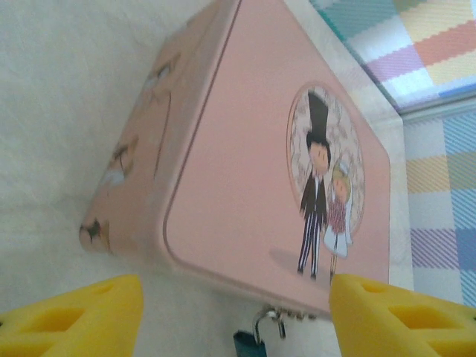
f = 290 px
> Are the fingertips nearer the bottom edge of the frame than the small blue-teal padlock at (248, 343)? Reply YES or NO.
NO.
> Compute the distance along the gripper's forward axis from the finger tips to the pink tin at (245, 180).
About 5.8 centimetres, forward only.
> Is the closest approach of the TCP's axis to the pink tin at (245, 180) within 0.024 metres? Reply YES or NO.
YES
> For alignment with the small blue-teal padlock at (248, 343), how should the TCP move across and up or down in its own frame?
Move 1.0 centimetres right and 11.6 centimetres down.
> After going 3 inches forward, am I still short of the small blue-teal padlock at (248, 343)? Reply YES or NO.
NO
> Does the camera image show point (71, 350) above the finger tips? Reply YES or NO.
NO.
